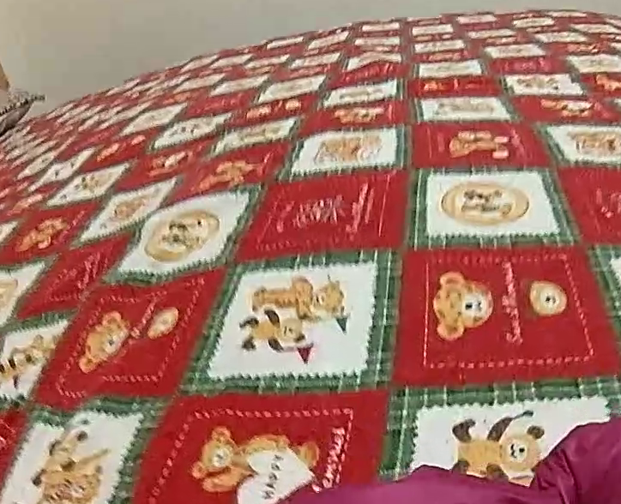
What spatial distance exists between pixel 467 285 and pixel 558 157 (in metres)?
0.158

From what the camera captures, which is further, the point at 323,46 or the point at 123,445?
the point at 323,46

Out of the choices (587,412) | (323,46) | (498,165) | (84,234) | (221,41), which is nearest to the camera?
(587,412)

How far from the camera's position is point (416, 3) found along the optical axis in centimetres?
178.0

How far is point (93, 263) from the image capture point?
0.351m

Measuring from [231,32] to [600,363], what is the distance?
1936 mm

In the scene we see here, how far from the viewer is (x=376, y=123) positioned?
1.426 feet

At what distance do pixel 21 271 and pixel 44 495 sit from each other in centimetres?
25.6

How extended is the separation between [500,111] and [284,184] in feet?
0.664

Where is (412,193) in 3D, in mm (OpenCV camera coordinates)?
(59, -36, 314)

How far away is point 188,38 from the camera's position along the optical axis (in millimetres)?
1866

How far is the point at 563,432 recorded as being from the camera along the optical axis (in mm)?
159

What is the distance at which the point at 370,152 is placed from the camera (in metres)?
0.379

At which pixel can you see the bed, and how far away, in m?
(505, 279), 0.235 m

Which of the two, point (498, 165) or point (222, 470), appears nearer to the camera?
point (222, 470)

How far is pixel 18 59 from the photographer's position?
5.677 feet

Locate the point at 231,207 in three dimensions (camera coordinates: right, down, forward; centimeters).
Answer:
(-5.3, -3.1, 35.2)

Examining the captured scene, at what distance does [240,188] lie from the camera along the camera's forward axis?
1.221 feet
